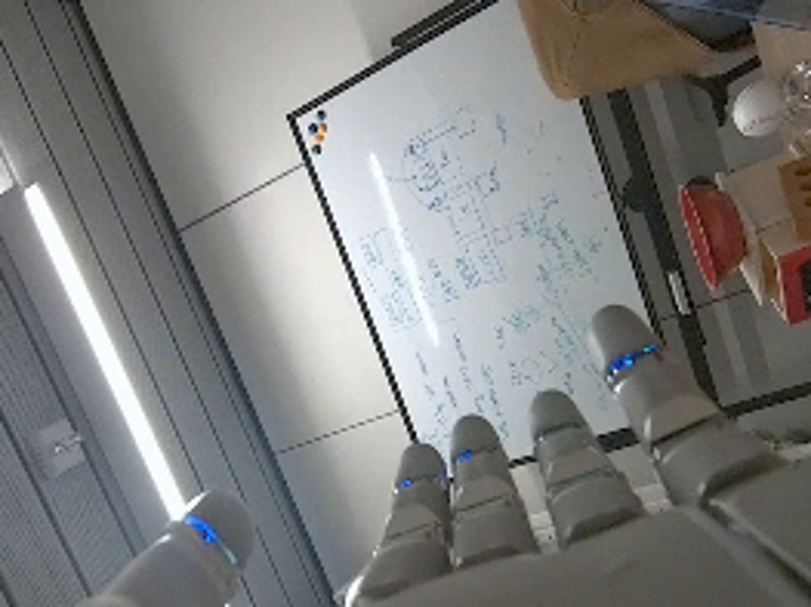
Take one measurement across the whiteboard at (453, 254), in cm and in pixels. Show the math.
Physical size ≈ 75.2 cm
Endpoints: (358, 291), (609, 195)
Apparent size = √((609 - 358)² + (291 - 195)²) = 269 px
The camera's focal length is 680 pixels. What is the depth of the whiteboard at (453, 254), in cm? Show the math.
Distance from the camera = focal length × physical size / apparent size = 680 × 75.2 / 269 = 190.1 cm
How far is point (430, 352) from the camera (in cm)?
212.6
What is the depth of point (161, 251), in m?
2.48
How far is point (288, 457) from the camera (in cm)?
269.4
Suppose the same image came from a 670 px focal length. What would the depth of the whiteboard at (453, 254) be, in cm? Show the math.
Distance from the camera = focal length × physical size / apparent size = 670 × 75.2 / 269 = 187.3 cm
